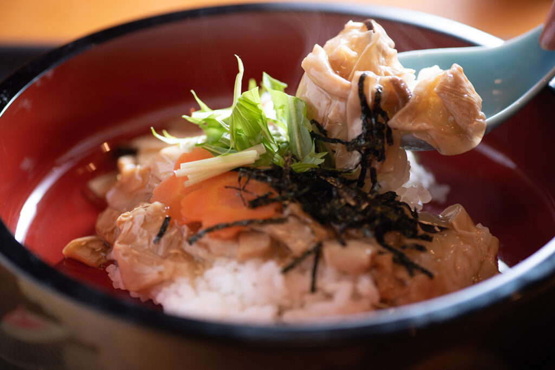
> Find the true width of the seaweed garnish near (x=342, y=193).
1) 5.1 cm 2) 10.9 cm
1
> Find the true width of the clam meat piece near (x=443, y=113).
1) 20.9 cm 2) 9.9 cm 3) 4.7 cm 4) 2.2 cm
4
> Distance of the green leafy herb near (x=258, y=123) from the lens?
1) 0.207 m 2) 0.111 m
1
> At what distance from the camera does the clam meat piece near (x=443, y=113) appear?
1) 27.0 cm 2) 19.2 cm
2
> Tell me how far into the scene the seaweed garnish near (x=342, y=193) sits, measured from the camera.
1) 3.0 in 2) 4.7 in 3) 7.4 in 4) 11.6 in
3
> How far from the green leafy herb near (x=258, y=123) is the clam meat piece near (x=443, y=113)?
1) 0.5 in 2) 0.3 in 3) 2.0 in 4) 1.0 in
3
